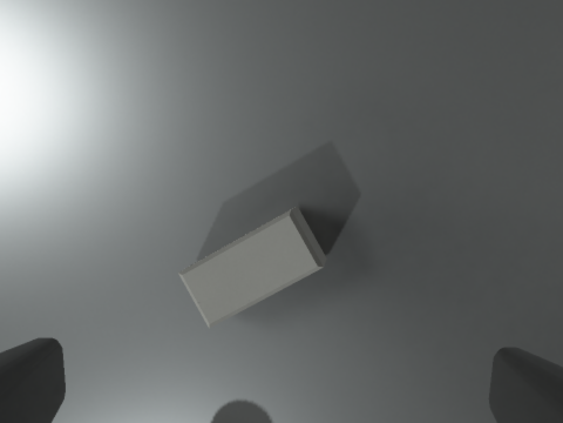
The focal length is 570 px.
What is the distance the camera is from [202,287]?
0.208 metres

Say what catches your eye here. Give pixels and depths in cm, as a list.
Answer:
- block [253, 267]: 20.5 cm

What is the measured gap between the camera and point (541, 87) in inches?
8.23

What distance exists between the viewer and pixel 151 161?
23.0 centimetres

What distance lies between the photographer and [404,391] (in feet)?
0.735

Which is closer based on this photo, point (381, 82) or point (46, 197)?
point (381, 82)

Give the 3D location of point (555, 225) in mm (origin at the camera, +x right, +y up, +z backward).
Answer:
(101, -5, -212)

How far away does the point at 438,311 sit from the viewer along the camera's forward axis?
0.220m

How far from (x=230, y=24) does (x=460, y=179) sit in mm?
106

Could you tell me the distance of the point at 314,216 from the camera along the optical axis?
22.3cm

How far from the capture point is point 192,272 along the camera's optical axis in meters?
0.208

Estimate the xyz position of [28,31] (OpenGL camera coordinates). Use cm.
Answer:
(-10.4, 7.4, -23.3)

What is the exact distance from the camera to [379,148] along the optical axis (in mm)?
218

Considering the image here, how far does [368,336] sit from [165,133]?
11.4 cm

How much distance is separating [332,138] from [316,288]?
59 mm

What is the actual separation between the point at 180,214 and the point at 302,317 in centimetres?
6.4
